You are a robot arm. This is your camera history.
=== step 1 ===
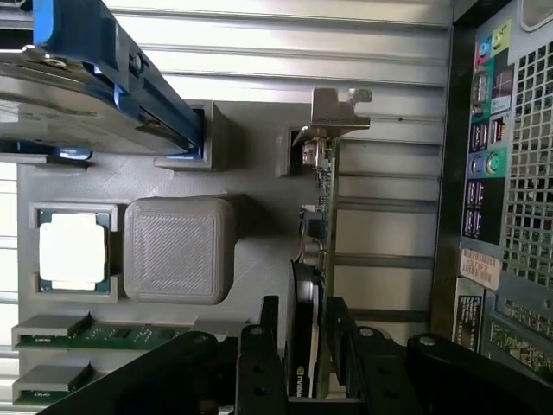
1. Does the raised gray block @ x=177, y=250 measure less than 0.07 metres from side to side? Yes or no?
Yes
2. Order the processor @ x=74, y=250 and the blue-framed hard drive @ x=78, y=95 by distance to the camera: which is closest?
The blue-framed hard drive
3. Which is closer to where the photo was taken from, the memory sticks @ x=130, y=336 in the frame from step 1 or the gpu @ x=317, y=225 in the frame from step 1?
The gpu
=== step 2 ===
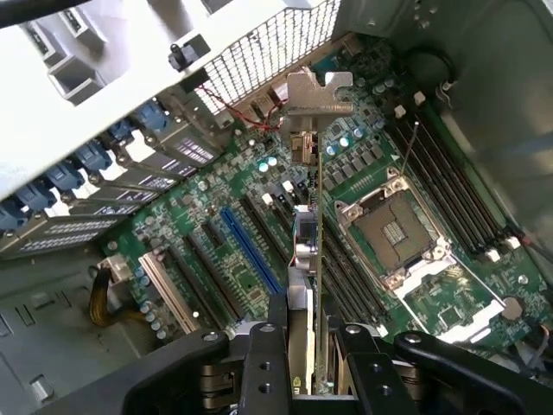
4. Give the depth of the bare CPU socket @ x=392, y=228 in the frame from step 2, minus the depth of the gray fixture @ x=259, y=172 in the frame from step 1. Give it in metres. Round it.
0.07 metres
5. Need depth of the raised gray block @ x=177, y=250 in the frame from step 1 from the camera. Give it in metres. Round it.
0.09 metres
